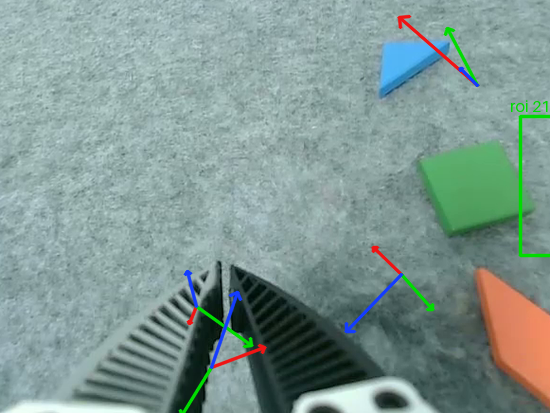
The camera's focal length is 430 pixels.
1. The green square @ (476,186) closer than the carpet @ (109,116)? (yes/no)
yes
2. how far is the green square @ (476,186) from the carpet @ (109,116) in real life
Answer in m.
0.207
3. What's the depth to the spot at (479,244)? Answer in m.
0.182
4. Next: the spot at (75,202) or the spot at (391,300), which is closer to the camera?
spot at (391,300)
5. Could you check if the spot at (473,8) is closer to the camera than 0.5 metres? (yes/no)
yes
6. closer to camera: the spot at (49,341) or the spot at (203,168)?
spot at (49,341)
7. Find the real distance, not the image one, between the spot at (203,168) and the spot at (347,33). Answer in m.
0.123
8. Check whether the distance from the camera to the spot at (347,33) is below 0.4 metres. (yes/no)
yes
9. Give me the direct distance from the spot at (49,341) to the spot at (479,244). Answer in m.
0.195
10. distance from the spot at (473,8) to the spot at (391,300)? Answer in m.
0.186
